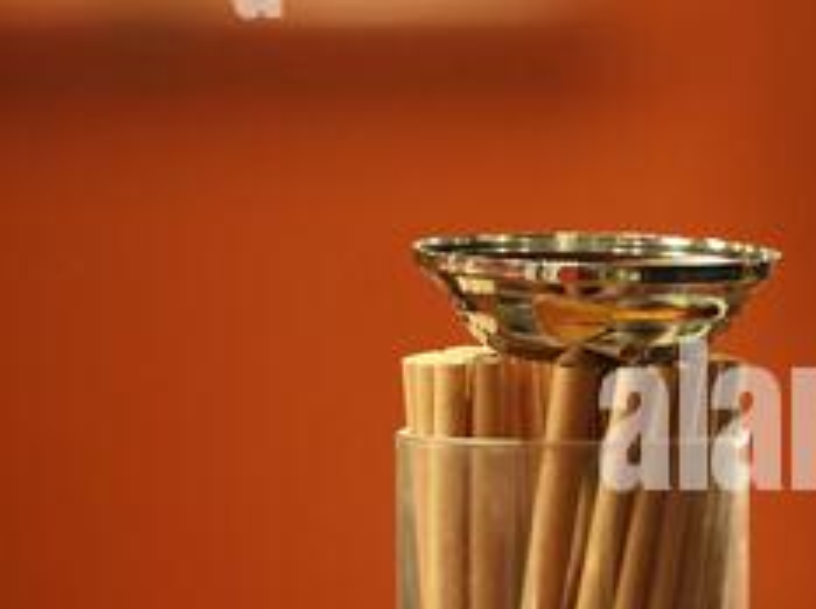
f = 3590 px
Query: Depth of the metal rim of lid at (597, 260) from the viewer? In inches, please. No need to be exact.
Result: approx. 30 inches
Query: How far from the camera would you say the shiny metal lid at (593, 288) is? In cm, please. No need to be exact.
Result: approx. 73 centimetres
